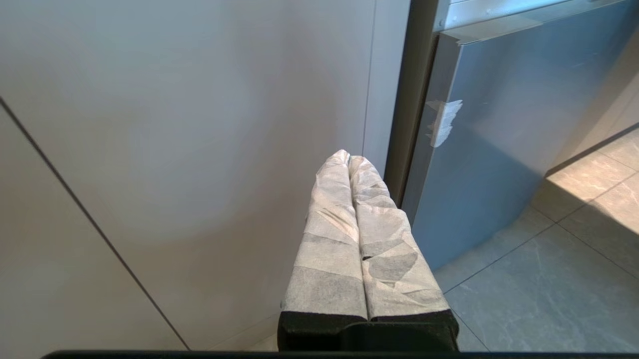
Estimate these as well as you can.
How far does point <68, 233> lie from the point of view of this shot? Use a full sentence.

Seen from the camera, point <68, 233> lies at a depth of 15.3 inches.

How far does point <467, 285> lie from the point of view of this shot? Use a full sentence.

Seen from the camera, point <467, 285> lies at a depth of 42.1 inches.

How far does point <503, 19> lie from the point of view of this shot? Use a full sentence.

Seen from the camera, point <503, 19> lies at a depth of 22.8 inches.

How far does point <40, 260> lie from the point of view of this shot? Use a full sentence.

Seen from the camera, point <40, 260> lies at a depth of 15.2 inches.

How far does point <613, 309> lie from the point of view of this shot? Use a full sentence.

Seen from the camera, point <613, 309> lies at a depth of 39.6 inches.

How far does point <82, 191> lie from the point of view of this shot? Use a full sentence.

Seen from the camera, point <82, 191> lies at a depth of 14.6 inches.

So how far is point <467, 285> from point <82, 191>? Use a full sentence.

The 3D distance between point <467, 285> and point <82, 191> comes to 42.7 inches.

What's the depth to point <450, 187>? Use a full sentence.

From the viewpoint of this photo, point <450, 187> is 29.9 inches away.

